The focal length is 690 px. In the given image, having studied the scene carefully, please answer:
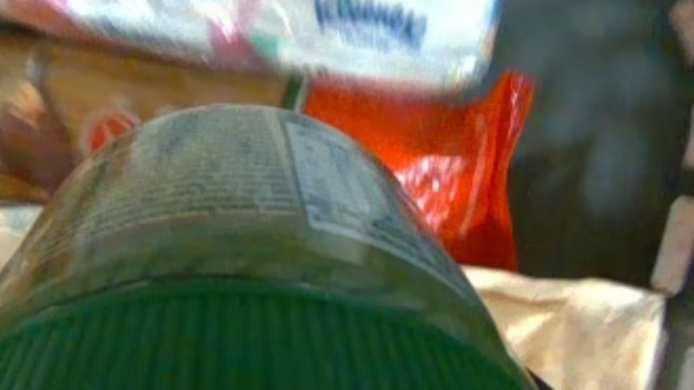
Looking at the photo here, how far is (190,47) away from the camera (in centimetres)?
16.2

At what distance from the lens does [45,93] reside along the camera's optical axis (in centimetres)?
18.7

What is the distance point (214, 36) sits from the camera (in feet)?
0.52

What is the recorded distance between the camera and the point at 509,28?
8.71 inches

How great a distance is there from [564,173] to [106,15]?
5.72 inches

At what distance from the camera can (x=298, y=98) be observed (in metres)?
0.18

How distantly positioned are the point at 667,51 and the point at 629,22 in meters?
0.01

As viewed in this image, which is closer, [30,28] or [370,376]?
[370,376]

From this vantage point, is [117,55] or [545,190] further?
[545,190]

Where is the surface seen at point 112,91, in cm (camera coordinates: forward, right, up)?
(18.8, -6.7, 3.0)

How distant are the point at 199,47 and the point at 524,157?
0.11 meters

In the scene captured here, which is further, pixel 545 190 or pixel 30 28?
pixel 545 190

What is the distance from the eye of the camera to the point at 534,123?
0.736 feet

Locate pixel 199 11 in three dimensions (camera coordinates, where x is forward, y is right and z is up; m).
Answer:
(0.156, -0.035, 0.043)

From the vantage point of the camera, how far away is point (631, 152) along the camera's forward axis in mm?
220

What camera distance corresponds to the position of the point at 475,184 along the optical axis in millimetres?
203

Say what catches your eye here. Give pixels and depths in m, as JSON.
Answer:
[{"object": "jar", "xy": [239, 380], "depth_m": 0.056}]

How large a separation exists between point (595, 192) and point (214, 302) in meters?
0.18
